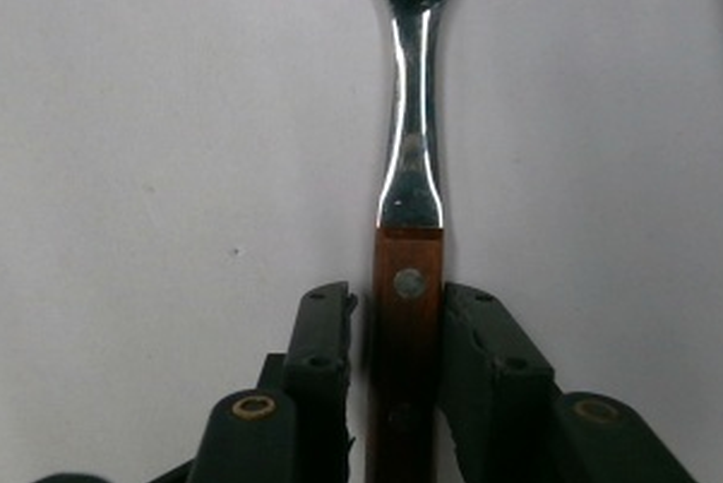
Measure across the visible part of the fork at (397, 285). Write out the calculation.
Actual size ~ 1.2 cm
Edges: (374, 284), (441, 287)
Size in pixels = sqrt((441 - 374)**2 + (287 - 284)**2) = 67 px
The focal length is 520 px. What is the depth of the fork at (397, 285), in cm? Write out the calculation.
Distance = focal length * actual size / size in pixels = 520 * 1.2 / 67 = 9.3 cm
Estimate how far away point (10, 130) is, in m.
0.10
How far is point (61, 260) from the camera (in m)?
0.11
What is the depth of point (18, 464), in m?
0.11
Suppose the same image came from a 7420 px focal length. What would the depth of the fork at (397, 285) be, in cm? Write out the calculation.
Distance = focal length * actual size / size in pixels = 7420 * 1.2 / 67 = 132.9 cm
